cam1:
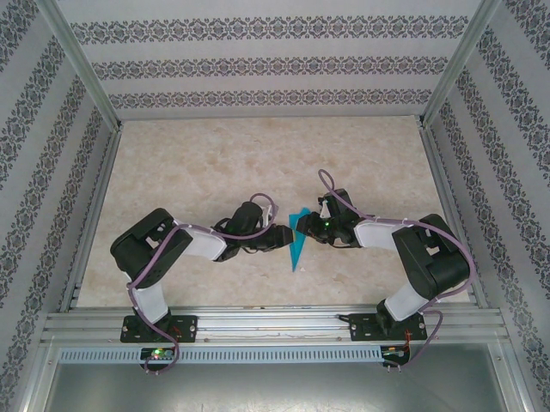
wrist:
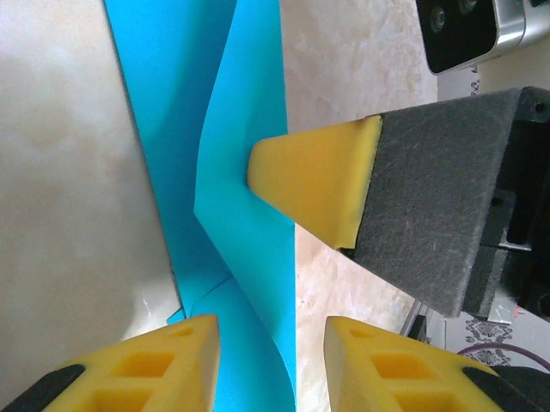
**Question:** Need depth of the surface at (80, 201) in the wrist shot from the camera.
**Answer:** 8.3 cm

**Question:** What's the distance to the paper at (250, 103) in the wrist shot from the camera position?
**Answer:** 11.7 cm

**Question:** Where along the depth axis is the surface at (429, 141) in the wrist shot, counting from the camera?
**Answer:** 7.8 cm

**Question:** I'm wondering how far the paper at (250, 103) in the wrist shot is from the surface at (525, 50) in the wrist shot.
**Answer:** 9.8 cm

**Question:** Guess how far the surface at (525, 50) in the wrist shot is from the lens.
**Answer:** 11.7 cm

